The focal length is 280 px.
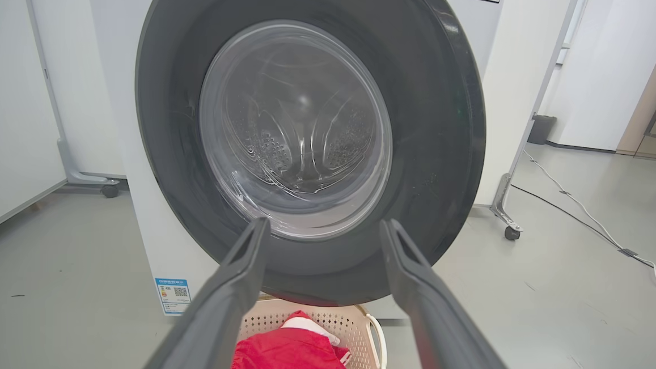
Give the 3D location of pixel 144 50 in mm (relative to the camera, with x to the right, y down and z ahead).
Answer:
(-248, -182, 379)

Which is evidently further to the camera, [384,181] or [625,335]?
[625,335]

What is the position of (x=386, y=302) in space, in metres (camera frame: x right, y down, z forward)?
(0.135, 0.271, 0.618)

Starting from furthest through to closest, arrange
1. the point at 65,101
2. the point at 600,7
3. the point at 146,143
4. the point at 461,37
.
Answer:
1. the point at 600,7
2. the point at 65,101
3. the point at 146,143
4. the point at 461,37

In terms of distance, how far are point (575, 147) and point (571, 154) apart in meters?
0.294

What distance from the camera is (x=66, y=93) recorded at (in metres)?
0.979

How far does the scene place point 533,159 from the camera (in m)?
2.292

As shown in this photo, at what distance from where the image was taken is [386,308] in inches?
24.48

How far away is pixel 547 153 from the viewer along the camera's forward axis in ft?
8.363

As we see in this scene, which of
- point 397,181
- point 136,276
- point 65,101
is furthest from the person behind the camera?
point 65,101

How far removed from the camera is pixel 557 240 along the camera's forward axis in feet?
3.673

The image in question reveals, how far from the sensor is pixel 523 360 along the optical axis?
594 millimetres

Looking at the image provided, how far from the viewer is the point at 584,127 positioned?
2.706 meters

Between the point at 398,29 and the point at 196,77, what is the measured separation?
0.974 ft

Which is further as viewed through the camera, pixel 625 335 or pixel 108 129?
pixel 108 129

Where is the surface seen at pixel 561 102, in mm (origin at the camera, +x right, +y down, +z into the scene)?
(2310, -817, 2695)

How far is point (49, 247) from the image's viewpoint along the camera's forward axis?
797 mm

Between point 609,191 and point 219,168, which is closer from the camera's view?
point 219,168

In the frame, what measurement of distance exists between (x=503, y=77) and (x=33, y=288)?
5.020 feet

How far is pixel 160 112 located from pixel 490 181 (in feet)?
3.909

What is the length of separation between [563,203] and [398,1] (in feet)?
5.843

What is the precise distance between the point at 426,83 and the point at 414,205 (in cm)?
12.8

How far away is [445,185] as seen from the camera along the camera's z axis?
0.285 m
